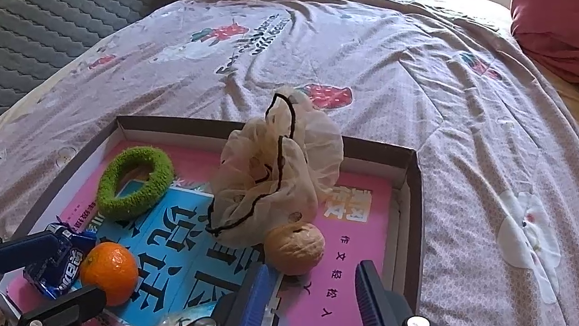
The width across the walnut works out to 0.03 m.
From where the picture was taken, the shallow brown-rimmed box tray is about 0.18 m away.
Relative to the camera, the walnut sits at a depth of 0.15 m.
